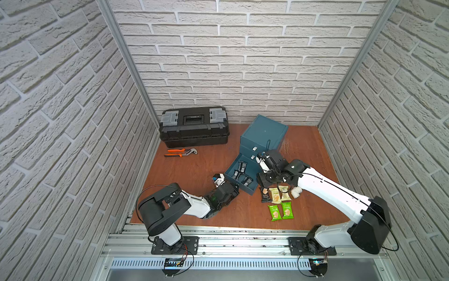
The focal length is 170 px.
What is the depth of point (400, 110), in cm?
67.0
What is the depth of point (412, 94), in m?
0.625
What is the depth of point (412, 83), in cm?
62.3
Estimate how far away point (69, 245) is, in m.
0.585
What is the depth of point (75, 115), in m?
0.589
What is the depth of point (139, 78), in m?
0.971
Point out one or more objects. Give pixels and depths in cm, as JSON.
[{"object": "orange handled groove pliers", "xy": [183, 151], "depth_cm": 107.5}, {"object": "black plastic toolbox", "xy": [190, 127], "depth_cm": 98.7}]
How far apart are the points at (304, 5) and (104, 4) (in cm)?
84.0
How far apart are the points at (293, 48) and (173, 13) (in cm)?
58.8
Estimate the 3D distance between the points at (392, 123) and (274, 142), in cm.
48.1
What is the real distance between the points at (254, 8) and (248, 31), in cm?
8.6
